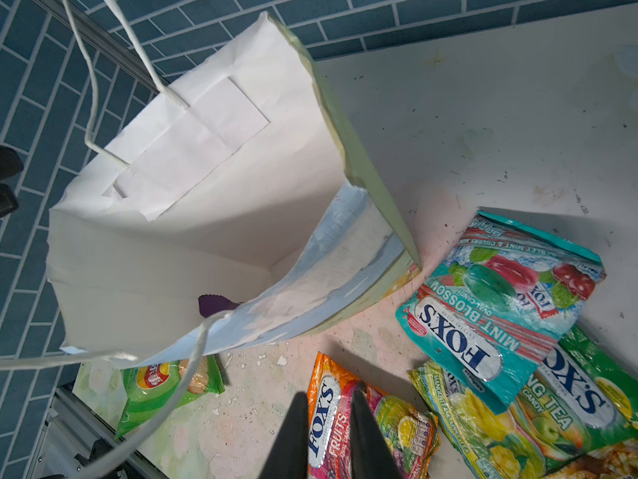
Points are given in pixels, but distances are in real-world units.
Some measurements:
Between the point at <77, 57> and the point at <290, 417>, the distance is 81.6 centimeters.
The distance from the camera to the point at <77, 57> is 58.1 centimeters.
The Euclidean distance from the point at <631, 58> to the point at <206, 431> measures 71.0 centimeters.
Looking through the camera, the point at <290, 417> is about 7.8 centimeters away.
The estimated depth of the point at <468, 291> from the camera is 27.4 centimeters.
The distance of the point at <468, 291> from the point at <627, 63> is about 29.7 centimeters.
The range from the camera to the point at <631, 58> is 29.8 centimeters.
In this image, the depth of the point at <206, 431> is roughly 41.5 centimeters.
